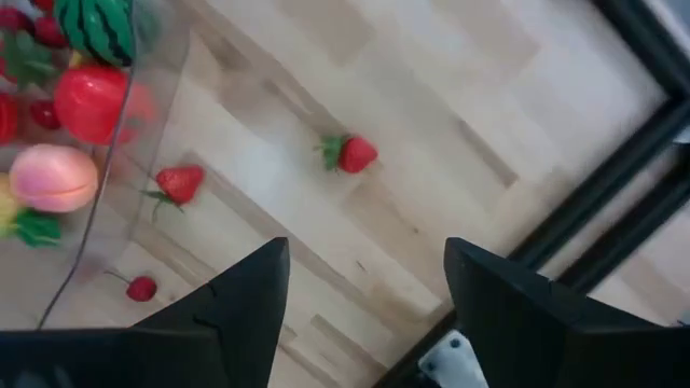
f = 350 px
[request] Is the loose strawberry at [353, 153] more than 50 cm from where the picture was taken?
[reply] no
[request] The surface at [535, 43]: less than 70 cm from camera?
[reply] yes
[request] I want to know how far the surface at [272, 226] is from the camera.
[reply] around 31.5 cm
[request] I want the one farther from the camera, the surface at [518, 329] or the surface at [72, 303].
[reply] the surface at [72, 303]
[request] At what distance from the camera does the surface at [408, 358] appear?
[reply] around 34.0 cm
